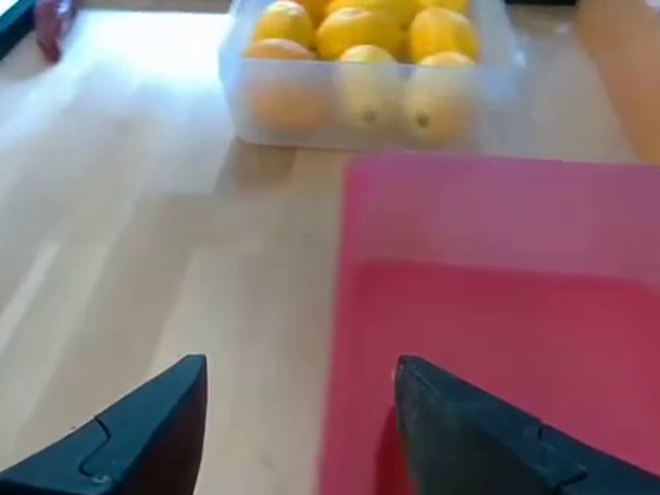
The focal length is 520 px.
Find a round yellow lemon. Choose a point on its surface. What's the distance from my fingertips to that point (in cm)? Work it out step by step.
Where the fingertips would meet: at (307, 377), depth ≈ 11.0 cm
Round yellow lemon: at (356, 26), depth ≈ 39.1 cm
Forward = object depth - fingertip depth = 39.1 - 11.0 = 28.1 cm
Right of the fingertips ≈ 6.3 cm
Down from the fingertips ≈ -21.6 cm
Total distance = √(forward² + right² + down²) = √(28.1² + 6.3² + (-21.6)²) = 36.0 cm
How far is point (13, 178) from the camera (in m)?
0.361
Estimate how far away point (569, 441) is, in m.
0.069
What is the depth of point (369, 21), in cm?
39.2
